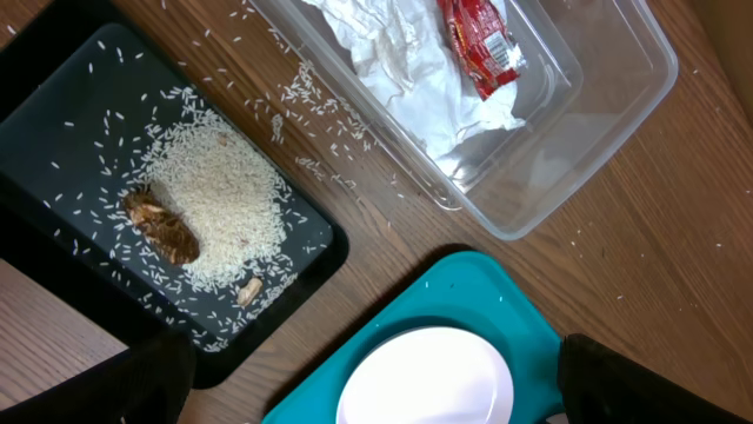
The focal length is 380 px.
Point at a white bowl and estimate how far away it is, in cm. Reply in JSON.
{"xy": [432, 378], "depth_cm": 39.3}
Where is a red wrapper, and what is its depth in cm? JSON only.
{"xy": [485, 46], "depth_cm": 31.4}
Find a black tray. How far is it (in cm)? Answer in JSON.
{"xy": [59, 94], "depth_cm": 28.1}
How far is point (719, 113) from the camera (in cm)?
41.1
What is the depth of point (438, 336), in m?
0.38
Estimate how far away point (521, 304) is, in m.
0.39
